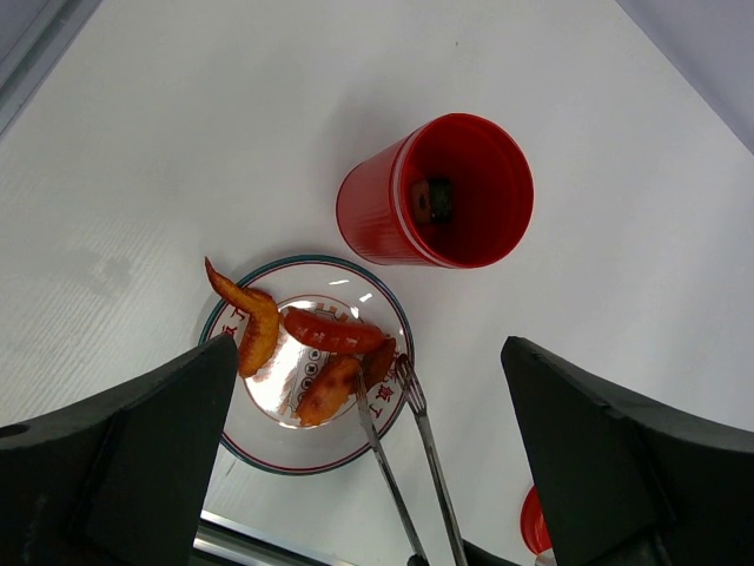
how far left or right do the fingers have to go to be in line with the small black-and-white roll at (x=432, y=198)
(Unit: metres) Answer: 0.050 right
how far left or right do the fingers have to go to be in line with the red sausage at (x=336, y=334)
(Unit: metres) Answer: 0.037 left
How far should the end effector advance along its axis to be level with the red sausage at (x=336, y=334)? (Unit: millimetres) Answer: 154
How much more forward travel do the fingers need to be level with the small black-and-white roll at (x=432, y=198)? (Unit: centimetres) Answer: 25.2
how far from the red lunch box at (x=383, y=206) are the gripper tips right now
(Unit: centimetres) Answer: 19.3
